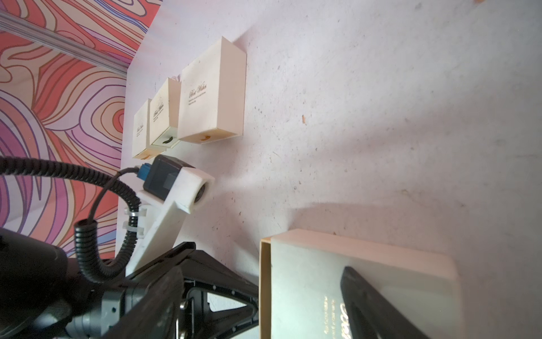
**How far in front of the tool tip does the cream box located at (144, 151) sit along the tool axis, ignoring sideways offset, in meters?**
~0.277m

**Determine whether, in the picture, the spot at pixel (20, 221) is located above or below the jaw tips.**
Above

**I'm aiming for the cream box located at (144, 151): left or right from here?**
Left

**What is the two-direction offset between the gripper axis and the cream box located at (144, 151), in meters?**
Left 0.230m / down 0.046m

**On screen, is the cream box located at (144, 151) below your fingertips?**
No

